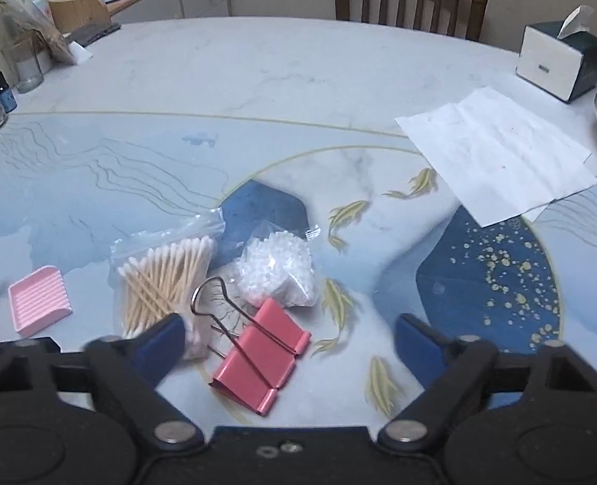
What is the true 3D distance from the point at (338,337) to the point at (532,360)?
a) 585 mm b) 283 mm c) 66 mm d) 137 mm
d
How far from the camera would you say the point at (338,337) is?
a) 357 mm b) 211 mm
b
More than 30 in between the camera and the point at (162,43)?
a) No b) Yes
a
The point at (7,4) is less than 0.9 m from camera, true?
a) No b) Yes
b
